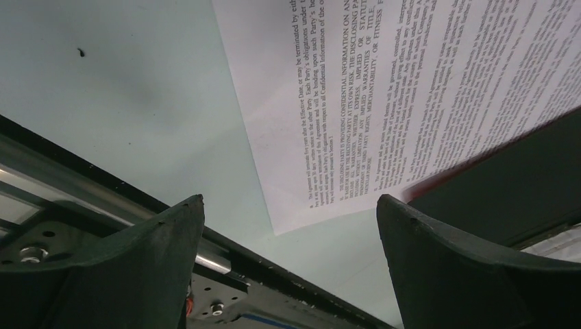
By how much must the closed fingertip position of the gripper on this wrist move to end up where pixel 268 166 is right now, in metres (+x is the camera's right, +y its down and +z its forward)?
(-0.015, -0.018, 0.053)

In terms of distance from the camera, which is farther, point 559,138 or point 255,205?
point 559,138

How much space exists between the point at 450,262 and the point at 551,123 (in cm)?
25.0

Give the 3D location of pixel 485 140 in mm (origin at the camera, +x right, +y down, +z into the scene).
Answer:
(159, -20, 241)

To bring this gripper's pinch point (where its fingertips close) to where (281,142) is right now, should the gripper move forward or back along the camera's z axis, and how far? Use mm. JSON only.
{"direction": "forward", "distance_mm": 41}

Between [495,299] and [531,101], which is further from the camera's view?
[531,101]

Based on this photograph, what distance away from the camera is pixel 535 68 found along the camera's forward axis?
0.658ft

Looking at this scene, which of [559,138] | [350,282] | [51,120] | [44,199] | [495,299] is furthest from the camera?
[350,282]

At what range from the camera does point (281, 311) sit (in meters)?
0.379

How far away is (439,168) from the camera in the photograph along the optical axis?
253 millimetres

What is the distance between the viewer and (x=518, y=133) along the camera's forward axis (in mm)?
246

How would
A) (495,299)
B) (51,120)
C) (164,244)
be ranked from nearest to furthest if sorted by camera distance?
1. (495,299)
2. (164,244)
3. (51,120)

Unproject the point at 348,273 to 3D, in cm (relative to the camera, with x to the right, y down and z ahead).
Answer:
(6.7, 13.1, 35.6)

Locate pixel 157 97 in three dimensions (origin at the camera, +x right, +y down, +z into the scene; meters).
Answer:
(-0.069, -0.034, 0.150)

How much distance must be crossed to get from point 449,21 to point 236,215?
0.189 m

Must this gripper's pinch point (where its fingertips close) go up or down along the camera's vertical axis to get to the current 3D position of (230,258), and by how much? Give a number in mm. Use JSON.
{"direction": "down", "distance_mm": 70}

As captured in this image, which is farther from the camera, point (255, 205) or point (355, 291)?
point (355, 291)

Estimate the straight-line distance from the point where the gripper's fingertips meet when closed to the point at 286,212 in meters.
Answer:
0.094

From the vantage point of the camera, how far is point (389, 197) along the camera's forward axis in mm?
138

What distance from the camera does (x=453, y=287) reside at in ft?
0.260

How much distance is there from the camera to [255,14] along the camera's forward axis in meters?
0.134

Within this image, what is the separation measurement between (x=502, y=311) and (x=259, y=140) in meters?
0.147

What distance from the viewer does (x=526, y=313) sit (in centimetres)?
5.7

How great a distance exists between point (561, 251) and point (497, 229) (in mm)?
215

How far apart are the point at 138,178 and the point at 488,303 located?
18.3 centimetres

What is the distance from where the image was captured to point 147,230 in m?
0.097
